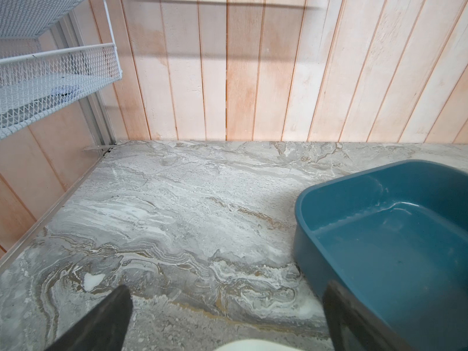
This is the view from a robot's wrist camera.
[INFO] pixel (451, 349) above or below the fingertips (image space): Below.
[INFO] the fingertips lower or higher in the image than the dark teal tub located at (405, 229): Lower.
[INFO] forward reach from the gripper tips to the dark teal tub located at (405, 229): 135 mm.
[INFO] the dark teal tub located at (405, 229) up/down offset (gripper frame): 77 mm down.
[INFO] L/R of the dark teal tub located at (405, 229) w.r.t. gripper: Right.
